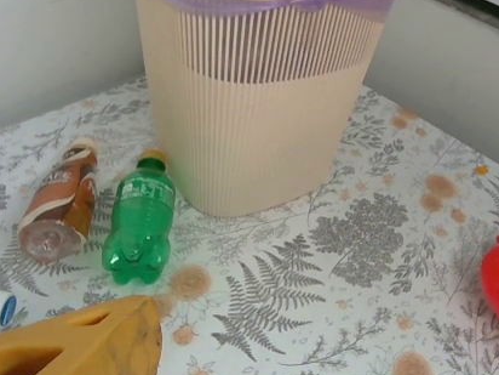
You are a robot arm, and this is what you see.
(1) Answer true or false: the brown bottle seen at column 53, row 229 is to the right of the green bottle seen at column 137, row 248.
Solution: False.
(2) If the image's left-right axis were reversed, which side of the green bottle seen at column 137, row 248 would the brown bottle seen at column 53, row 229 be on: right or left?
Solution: Right.
